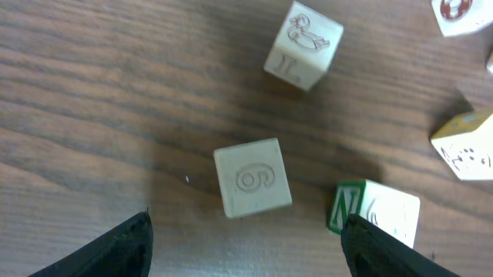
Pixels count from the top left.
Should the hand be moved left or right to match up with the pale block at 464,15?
right

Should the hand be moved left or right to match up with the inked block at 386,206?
right

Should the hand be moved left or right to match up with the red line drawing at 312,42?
right

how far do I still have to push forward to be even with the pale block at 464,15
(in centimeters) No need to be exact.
11 cm

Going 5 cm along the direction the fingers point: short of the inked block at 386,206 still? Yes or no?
no

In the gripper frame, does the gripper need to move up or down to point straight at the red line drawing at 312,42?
up

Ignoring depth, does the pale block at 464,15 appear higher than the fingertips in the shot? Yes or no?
yes

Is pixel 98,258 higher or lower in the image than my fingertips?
lower

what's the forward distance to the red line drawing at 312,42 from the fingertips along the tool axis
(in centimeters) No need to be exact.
7 cm

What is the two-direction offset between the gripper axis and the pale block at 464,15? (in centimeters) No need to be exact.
14 cm to the right; 7 cm up

